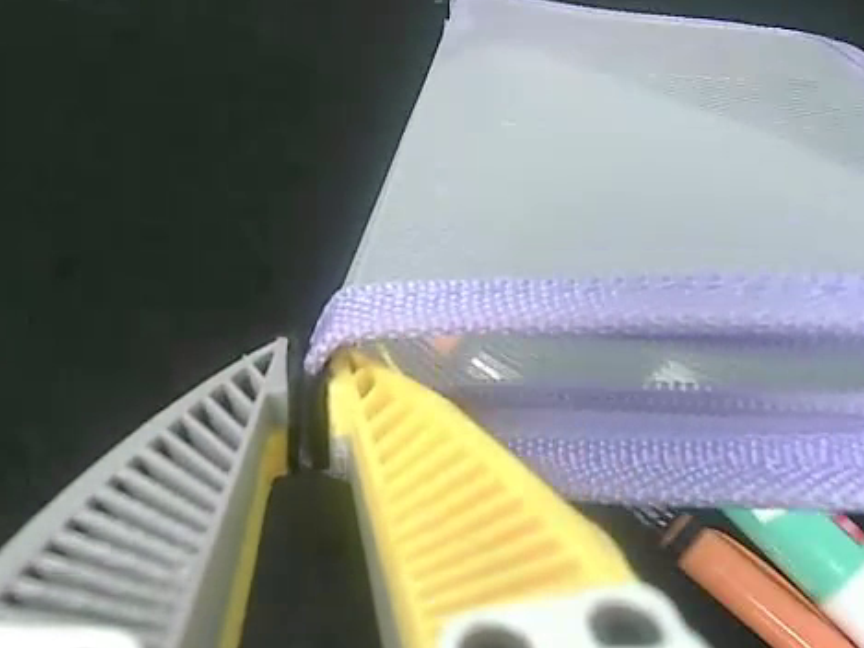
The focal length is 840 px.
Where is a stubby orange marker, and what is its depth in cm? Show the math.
Position in the image: (754, 610)
Edge pixels: (733, 611), (771, 568)
Size in pixels = sqrt((771 - 733)^2 + (611 - 568)^2) = 57 px
True size: about 1.3 cm
Distance = focal length * true size / size in pixels = 840 * 1.3 / 57 = 19.2 cm
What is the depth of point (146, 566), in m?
0.087
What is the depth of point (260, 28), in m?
0.326
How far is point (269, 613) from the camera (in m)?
0.205
